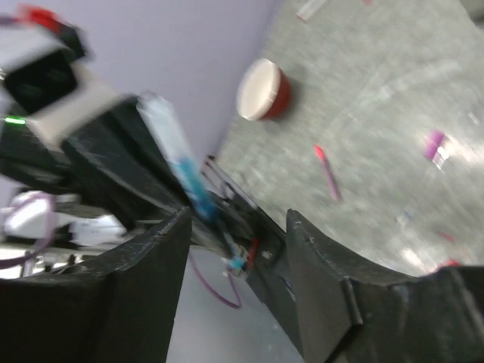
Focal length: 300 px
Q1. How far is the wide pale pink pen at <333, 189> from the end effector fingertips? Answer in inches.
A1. About 12.9 inches.

